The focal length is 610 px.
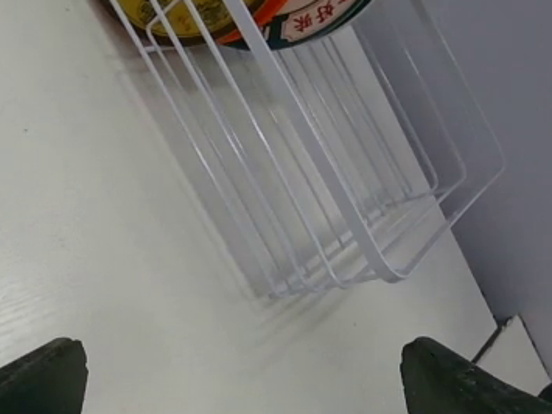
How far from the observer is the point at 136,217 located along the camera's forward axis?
383 millimetres

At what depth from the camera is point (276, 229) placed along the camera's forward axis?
47.8 cm

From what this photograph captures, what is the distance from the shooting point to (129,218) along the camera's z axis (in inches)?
14.91

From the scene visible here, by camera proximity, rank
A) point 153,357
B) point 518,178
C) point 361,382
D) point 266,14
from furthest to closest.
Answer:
1. point 518,178
2. point 361,382
3. point 266,14
4. point 153,357

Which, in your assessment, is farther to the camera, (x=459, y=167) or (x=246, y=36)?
(x=459, y=167)

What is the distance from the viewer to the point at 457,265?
709mm

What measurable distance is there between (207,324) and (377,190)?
0.300m

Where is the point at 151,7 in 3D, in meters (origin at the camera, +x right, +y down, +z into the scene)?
(-0.086, -0.136, 0.436)

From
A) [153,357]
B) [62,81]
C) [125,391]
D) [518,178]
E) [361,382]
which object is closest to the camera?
[125,391]

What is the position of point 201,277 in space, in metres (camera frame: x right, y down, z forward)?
(-0.050, 0.047, 0.401)

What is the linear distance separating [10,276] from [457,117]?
0.603 metres

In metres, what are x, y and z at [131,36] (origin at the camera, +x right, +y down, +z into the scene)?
(-0.104, -0.121, 0.452)

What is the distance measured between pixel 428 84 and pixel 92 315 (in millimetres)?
573

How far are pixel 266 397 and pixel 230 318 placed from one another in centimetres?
5.9

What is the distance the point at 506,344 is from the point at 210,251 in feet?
1.477

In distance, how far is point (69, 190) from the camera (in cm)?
35.4

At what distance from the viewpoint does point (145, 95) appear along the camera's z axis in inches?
17.18

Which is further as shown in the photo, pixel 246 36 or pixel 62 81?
pixel 62 81

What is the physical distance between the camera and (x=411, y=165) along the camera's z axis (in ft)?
2.367

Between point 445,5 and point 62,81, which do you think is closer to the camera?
point 62,81

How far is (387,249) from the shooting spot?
1.931 feet

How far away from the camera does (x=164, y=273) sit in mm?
380

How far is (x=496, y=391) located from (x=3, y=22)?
364 mm
